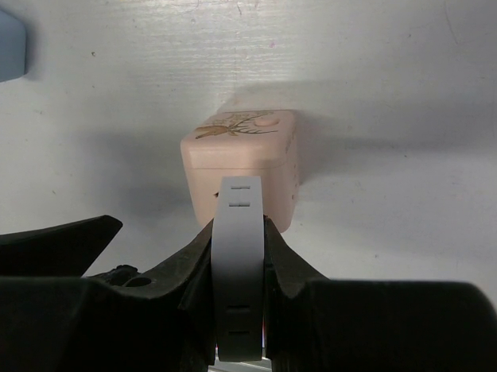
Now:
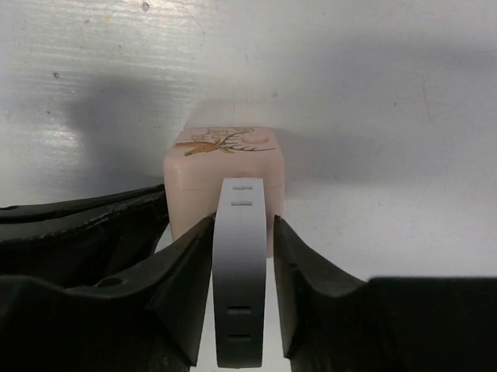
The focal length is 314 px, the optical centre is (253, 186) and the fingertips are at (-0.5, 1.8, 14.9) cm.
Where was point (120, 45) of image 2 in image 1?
[134, 21]
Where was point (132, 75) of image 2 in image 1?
[147, 47]
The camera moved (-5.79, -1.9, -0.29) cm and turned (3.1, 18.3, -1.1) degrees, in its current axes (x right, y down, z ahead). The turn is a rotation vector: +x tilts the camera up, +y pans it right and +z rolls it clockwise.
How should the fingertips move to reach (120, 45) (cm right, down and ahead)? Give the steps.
In image 1: (134, 21)
Lens distortion: small
Without the rotation = (134, 21) rotated by (-3.1, -18.3, 1.1) degrees = (9, 9)
Shift in x = 9 - 120 = -111 px
Pixels from centre = 9 - 253 = -244 px
Depth = (focal length * move right - pixels from centre * move ahead) / shift = (314 * (-5.79) - (-244) * (-0.29)) / (-111) = (-1818.06 - 70.76) / (-111) = -1888.82 / (-111) = 17.0 cm
Right of the camera = (x - centre x) * depth / focal length = (120 - 253) * 17.0 / 314 = -7.2 cm
Down from the camera = (y - centre y) * depth / focal length = (45 - 186) * 17.0 / 314 = -7.6 cm
Offset = (right, down, depth) - fingertips = (-7.2, -7.6, 17.0) - (-0.5, 1.8, 14.9) = (-6.7, -9.4, 2.1) cm
Would closing now pinch that exact spot? no
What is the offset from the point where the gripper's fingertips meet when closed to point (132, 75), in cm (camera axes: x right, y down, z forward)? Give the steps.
In image 1: (147, 47)
Lens distortion: small
Without the rotation = (147, 47) rotated by (-3.1, -18.3, 1.1) degrees = (25, 41)
Shift in x = 25 - 132 = -107 px
Pixels from centre = 25 - 253 = -228 px
Depth = (focal length * move right - pixels from centre * move ahead) / shift = (314 * (-5.79) - (-228) * (-0.29)) / (-107) = (-1818.06 - 66.12) / (-107) = -1884.18 / (-107) = 17.6 cm
Right of the camera: about -6.9 cm
Down from the camera: about -6.4 cm
Offset = (right, down, depth) - fingertips = (-6.9, -6.4, 17.6) - (-0.5, 1.8, 14.9) = (-6.4, -8.2, 2.7) cm
Would closing now pinch that exact spot? no
